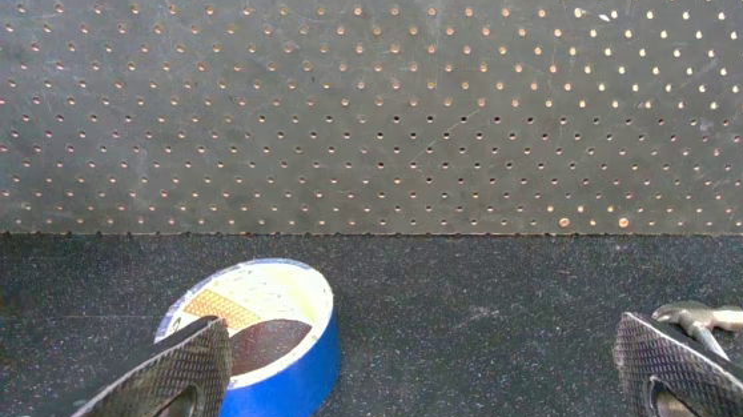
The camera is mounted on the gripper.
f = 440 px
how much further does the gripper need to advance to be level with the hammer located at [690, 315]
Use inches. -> 5.2 inches
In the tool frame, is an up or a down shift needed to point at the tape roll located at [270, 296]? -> down
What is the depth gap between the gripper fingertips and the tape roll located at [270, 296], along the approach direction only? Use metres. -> 0.140 metres
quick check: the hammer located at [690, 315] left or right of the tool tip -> right
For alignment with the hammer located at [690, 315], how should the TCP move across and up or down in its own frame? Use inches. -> right: 6.5 inches and down: 5.0 inches
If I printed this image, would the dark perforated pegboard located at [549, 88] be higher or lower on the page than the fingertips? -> higher
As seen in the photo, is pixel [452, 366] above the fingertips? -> no
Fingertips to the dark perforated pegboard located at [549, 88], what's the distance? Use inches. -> 10.6 inches
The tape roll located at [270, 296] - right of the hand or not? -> no
